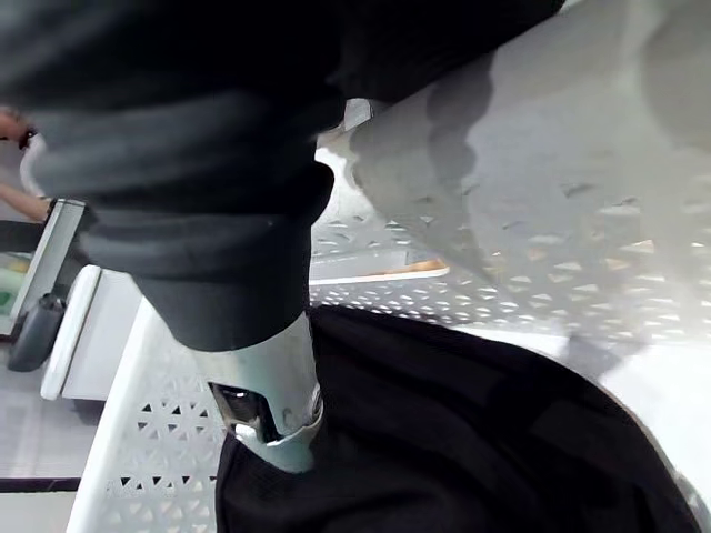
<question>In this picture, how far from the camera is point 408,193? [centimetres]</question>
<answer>9.1 centimetres</answer>
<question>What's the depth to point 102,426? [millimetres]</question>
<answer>184 millimetres</answer>
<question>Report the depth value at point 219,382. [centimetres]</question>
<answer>7.3 centimetres</answer>
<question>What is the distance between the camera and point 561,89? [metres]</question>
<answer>0.048 metres</answer>
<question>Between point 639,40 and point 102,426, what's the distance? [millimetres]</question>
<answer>251 millimetres</answer>
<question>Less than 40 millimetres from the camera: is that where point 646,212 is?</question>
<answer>No</answer>
